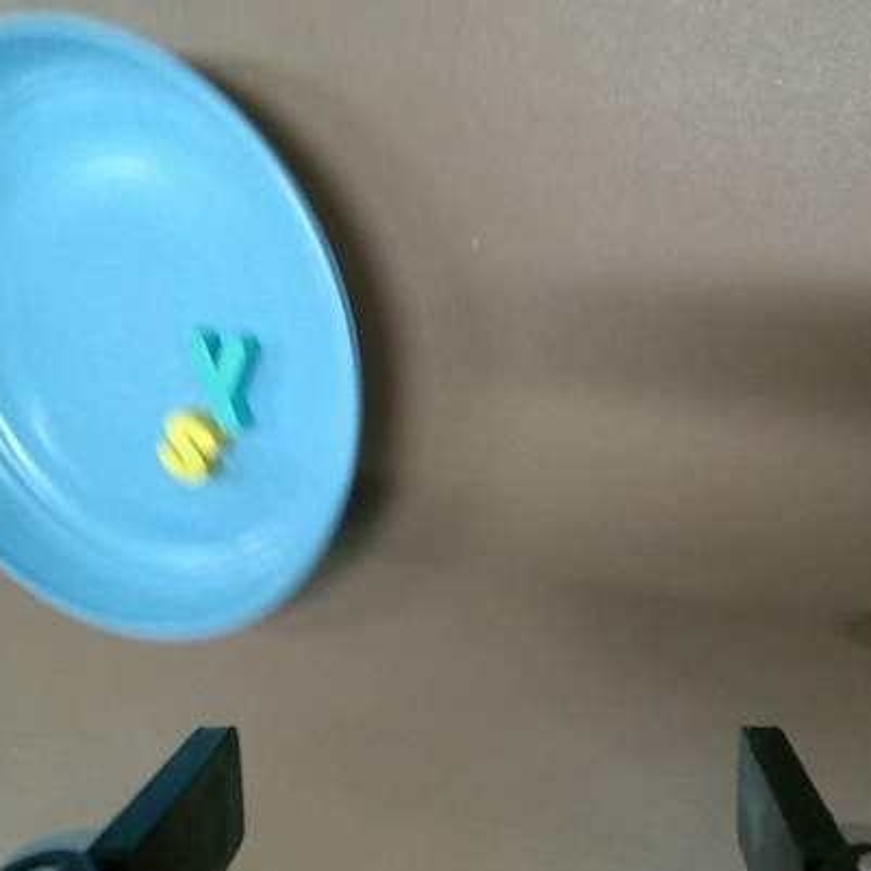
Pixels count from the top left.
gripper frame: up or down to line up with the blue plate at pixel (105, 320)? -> Go up.
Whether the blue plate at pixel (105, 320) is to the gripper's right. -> No.
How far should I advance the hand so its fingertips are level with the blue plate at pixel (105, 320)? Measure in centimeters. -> That'd be 12.9 centimeters.
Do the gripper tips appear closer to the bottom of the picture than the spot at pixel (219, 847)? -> No.
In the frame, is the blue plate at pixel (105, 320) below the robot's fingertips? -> No.
